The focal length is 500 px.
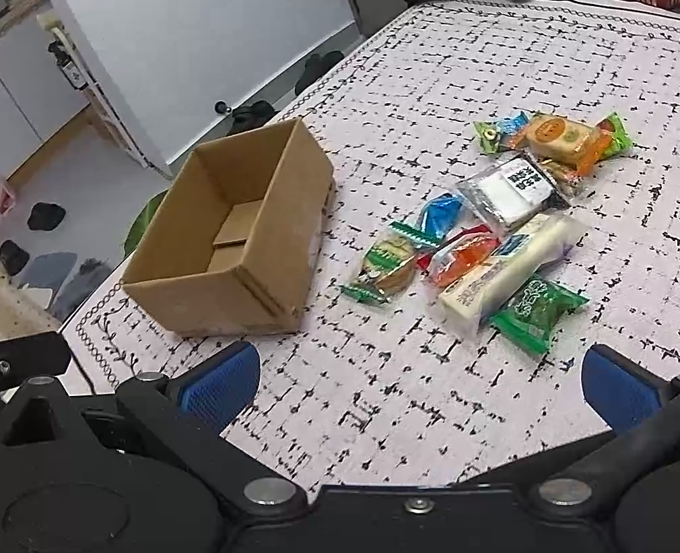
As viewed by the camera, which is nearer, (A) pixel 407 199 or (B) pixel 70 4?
(A) pixel 407 199

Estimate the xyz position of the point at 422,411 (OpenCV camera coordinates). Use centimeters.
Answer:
(5.7, 9.8, 34.8)

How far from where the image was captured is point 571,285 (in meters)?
0.356

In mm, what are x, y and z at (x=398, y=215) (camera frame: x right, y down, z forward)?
(57, -60, 493)

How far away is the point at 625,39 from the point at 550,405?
0.495m

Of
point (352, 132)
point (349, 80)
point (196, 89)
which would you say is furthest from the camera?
point (196, 89)

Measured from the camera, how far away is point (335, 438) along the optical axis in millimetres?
366

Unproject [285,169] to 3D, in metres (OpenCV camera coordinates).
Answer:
(-0.051, -0.096, 0.451)

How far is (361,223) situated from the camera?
19.99 inches

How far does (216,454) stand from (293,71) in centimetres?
179.9

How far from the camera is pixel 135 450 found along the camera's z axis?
0.087 meters

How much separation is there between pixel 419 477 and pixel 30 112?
8.690 feet

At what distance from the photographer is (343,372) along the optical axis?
1.318ft

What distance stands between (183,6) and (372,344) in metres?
1.382

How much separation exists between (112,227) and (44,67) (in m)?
1.251

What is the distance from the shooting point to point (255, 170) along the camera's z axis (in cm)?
55.8

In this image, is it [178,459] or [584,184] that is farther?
[584,184]

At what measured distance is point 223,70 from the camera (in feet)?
5.045

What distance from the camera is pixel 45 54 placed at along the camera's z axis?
6.750ft

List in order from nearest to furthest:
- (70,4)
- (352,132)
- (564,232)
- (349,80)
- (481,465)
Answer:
(481,465) → (564,232) → (352,132) → (349,80) → (70,4)

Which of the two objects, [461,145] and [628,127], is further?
[461,145]

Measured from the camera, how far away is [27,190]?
214.4 centimetres

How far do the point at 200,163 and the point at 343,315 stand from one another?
0.263 m
